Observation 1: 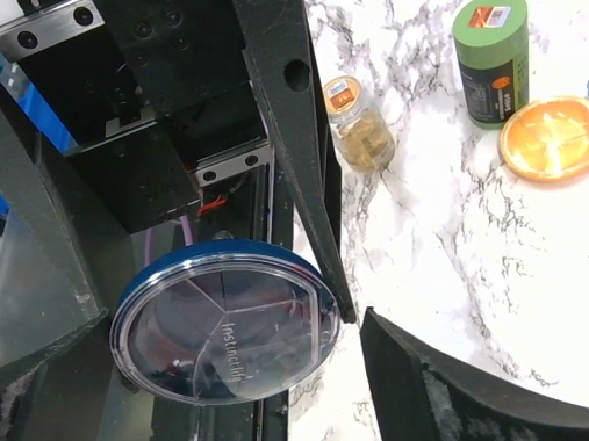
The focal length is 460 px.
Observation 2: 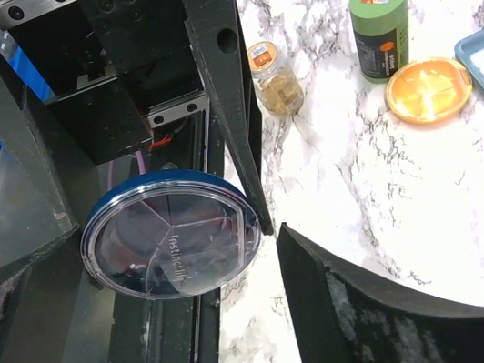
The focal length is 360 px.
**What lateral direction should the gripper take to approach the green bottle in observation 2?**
right

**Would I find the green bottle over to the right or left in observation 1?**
right

